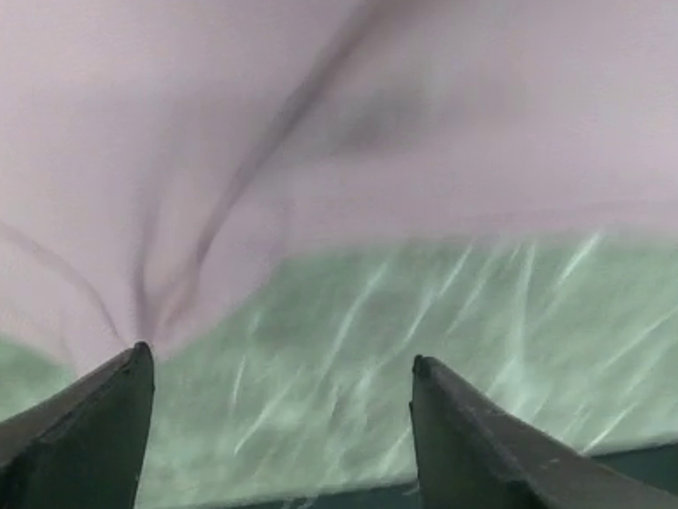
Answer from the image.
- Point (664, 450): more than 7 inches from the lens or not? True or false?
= true
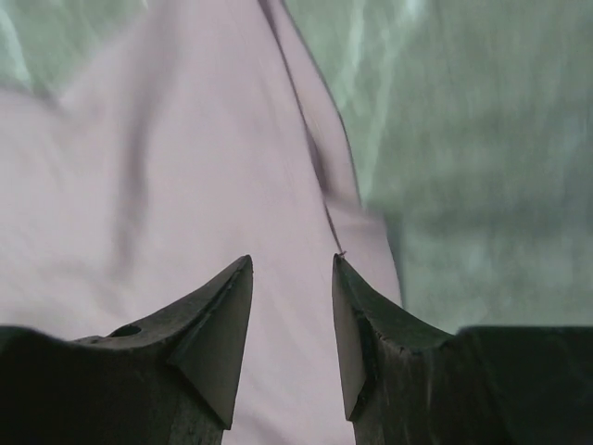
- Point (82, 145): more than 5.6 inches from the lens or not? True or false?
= true
